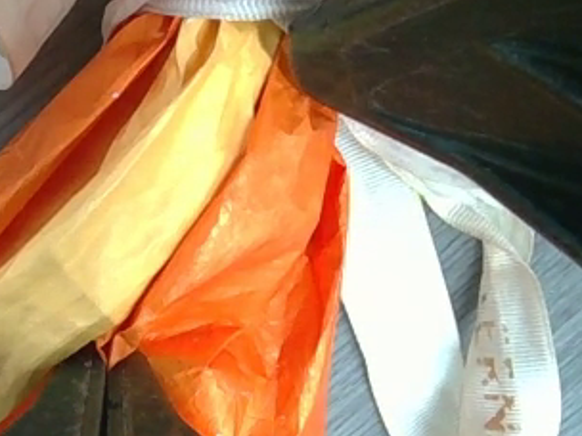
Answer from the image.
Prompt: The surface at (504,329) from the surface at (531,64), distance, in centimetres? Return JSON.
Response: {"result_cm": 13.1}

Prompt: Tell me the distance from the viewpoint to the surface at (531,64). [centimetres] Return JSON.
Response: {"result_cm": 9.2}

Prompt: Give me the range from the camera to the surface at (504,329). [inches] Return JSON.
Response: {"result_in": 8.4}

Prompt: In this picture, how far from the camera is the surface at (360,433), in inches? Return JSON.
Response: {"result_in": 8.3}

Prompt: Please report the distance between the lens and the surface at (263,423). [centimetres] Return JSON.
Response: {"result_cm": 15.5}

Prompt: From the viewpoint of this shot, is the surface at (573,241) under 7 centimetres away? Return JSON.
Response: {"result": false}

